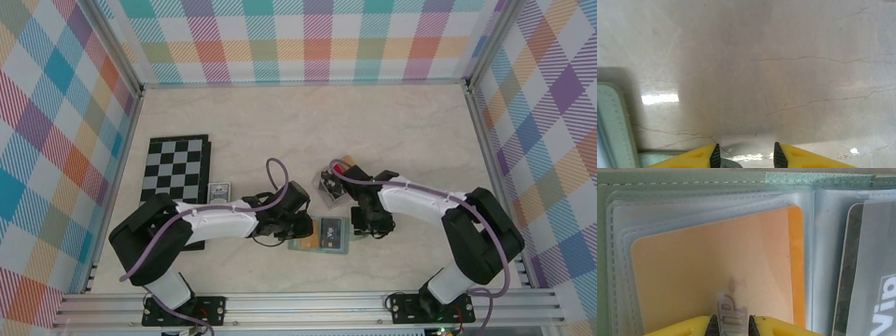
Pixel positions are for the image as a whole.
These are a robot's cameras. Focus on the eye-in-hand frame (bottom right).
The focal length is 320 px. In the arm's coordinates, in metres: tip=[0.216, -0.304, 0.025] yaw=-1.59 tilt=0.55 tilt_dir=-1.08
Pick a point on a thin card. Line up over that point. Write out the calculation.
Thin card: pixel (728, 307)
Going straight down, the gripper lands at: (724, 324)
Offset right in the image ≈ 0.001 m
Offset up in the image ≈ 0.005 m
Image right, in the arm's axes = (cos(yaw), sin(yaw)) = (cos(-1.59), sin(-1.59)) = (-0.019, -1.000)
Image up, in the arm's axes = (-sin(yaw), cos(yaw)) = (1.000, -0.019)
Move = offset right · image right + offset up · image up = 0.001 · (-0.019, -1.000) + 0.005 · (1.000, -0.019) = (0.005, -0.001) m
Target = tip + move = (0.216, -0.304) + (0.005, -0.001) = (0.221, -0.305) m
Length of the move = √(0.005² + (-0.001)²) = 0.005 m
Already lined up (within 0.02 m)? 0.005 < 0.02, so yes
